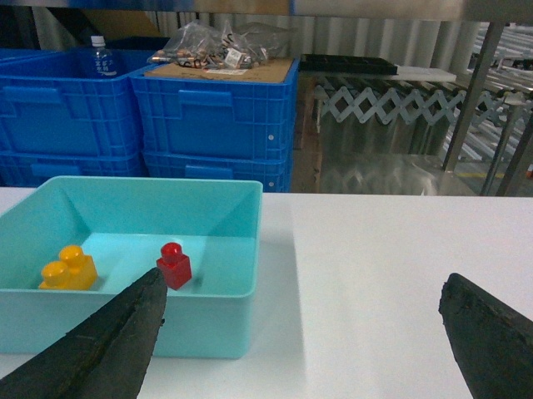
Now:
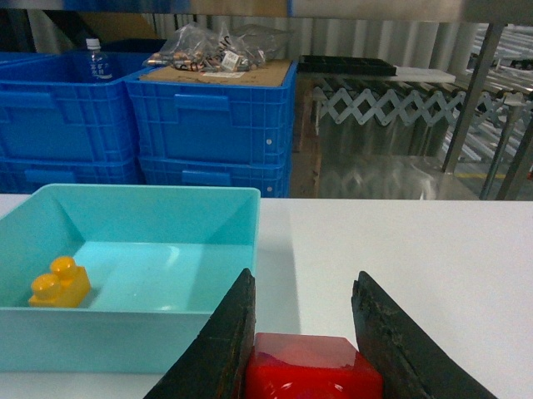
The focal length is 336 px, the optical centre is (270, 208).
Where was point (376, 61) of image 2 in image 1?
[377, 60]
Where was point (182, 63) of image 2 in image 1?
[186, 60]
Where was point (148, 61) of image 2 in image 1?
[152, 58]
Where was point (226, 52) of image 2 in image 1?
[229, 50]
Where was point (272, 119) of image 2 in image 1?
[274, 115]
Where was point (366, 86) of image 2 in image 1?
[368, 84]
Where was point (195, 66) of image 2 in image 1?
[198, 63]
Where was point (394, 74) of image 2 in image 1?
[395, 73]
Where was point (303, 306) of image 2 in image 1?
[304, 295]
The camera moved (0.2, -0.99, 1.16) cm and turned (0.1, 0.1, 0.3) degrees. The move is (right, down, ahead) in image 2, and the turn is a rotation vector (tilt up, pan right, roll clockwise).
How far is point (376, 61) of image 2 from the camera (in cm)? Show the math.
In image 1: (377, 60)
Lens distortion: small
With the camera's turn undone = (377, 60) rotated by (-0.1, -0.1, -0.3) degrees = (375, 60)
Disparity in x = 375 − 376 = -1 px, too small to triangulate
Estimated depth ≈ 170.9 cm
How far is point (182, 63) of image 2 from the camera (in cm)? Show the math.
In image 1: (186, 60)
Lens distortion: small
With the camera's turn undone = (186, 60) rotated by (-0.1, -0.1, -0.3) degrees = (185, 61)
Disparity in x = 185 − 182 = 3 px, too small to triangulate
Estimated depth ≈ 78.6 cm
